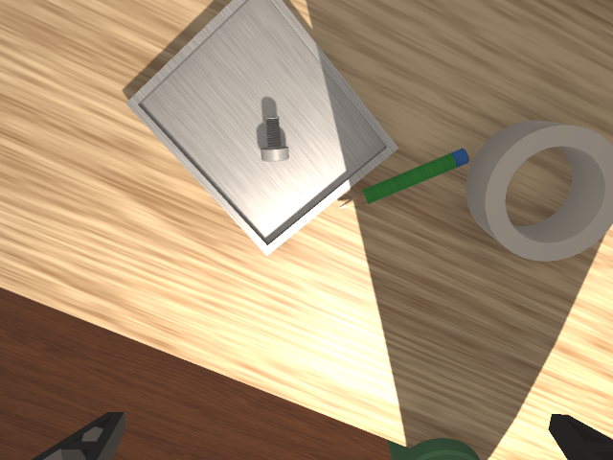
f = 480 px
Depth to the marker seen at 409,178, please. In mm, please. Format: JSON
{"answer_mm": 404}
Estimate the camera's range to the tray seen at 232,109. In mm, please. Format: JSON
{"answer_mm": 398}
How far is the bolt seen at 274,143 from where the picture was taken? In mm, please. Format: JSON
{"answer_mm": 391}
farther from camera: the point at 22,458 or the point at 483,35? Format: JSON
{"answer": "point at 22,458"}
